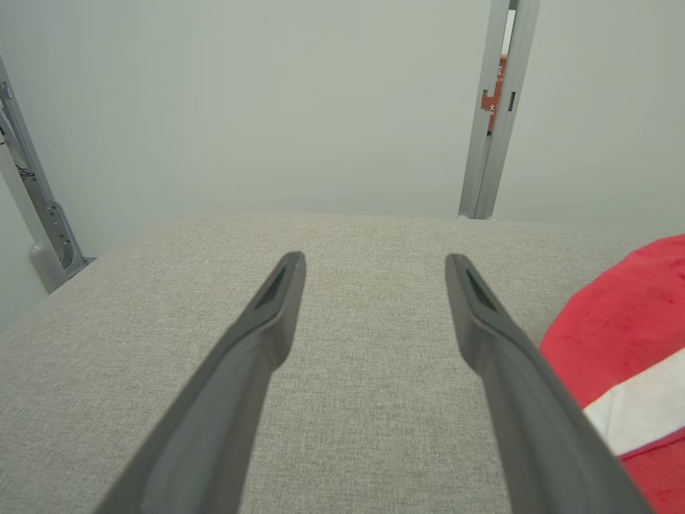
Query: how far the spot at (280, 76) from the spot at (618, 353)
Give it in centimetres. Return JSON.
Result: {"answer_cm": 68}
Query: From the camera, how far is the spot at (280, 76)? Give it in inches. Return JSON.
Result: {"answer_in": 26}
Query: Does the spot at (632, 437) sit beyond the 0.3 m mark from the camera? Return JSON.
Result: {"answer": false}
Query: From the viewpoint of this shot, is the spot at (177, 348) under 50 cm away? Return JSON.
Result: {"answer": true}
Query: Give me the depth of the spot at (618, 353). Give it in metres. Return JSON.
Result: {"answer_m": 0.22}
